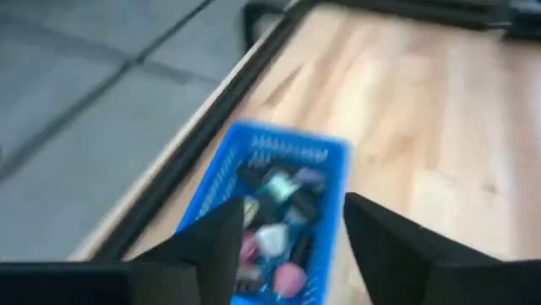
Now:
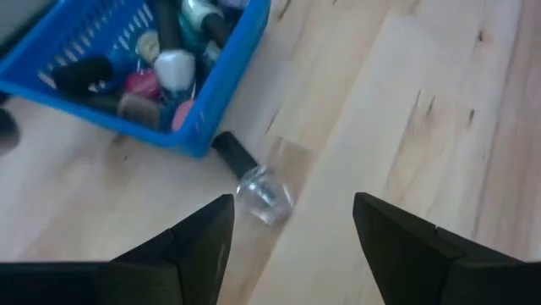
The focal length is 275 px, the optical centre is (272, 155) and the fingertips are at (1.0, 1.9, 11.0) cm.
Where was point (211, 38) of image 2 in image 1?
[292, 203]
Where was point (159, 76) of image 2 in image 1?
[257, 247]
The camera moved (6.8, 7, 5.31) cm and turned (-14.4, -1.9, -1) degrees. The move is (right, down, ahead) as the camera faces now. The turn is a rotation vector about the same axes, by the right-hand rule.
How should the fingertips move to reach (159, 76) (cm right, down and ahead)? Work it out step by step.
Same point in image 1: (257, 247)
Lens distortion: small
With the camera's turn undone = (257, 247) rotated by (14.4, 1.9, 1) degrees = (266, 174)
Parallax in x = 266 − 159 = 107 px
Pixels from centre = 266 − 272 = -6 px
Depth = (focal length × move right − pixels from centre × move ahead) ÷ parallax = (275 × 6.8 − (-6) × 5.31) ÷ 107 = (1870 − (-31.86)) ÷ 107 = 1901.86 ÷ 107 = 17.8 cm
Right of the camera = (x − centre x) × depth ÷ focal length = (159 − 272) × 17.8 ÷ 275 = -7.3 cm
Down from the camera = (y − centre y) × depth ÷ focal length = (76 − 155) × 17.8 ÷ 275 = -5.1 cm
From the fingertips = (right, down, depth) − fingertips = (-7.3, -5.1, 17.8) − (1.0, 1.9, 11.0) = (-8.3, -7.0, 6.8) cm
Would closing now pinch that exact spot? no
